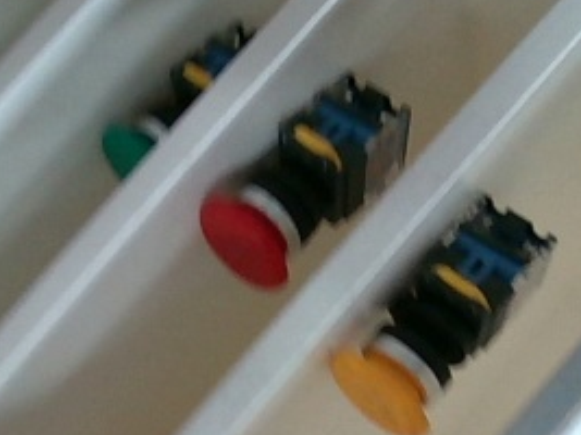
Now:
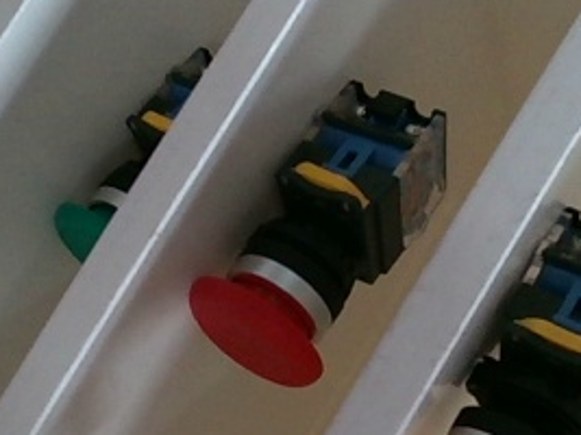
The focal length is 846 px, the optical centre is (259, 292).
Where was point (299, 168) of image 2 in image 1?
[296, 131]
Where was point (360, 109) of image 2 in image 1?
[349, 96]
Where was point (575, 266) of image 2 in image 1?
[480, 237]
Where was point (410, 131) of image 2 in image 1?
[382, 118]
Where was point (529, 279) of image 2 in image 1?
[447, 242]
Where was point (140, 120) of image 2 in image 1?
[181, 72]
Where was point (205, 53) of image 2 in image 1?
[240, 27]
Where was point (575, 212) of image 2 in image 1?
[490, 200]
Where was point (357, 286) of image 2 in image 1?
[323, 223]
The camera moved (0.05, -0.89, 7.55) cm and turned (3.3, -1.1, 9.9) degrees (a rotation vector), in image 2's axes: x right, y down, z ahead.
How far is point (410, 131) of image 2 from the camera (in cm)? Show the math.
Match in image 1: (382, 118)
Lens distortion: small
Corrected for the turn = (382, 118) rotated by (-3.3, 1.1, -9.9) degrees = (370, 148)
Shift in x = 370 - 410 = -40 px
Pixels from centre = 370 - 259 = 111 px
Depth = (focal length * move right - pixels from centre * move ahead) / shift = (846 * 0.05 - 111 * 7.55) / (-40) = (42.3 - 838.05) / (-40) = -795.75 / (-40) = 19.9 cm
